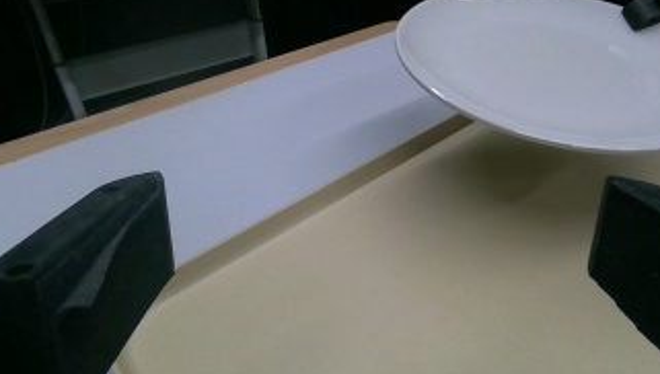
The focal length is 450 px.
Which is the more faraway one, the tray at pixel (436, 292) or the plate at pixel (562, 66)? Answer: the plate
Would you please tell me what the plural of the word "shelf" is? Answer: The plural of "shelf" is "shelves".
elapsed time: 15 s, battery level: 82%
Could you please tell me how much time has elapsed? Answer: The elapsed time is 15 seconds.
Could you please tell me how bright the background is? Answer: Very dark, almost black.
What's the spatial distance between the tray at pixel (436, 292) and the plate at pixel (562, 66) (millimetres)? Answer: 186 mm
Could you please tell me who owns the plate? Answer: Sorry, the photo can't show that.
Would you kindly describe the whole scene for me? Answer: A white plate is held or raised above a cream-coloured surface, next to a white surface with a tan edge. Two dark gripper fingers come in from the left and right, and the background is mostly dark.
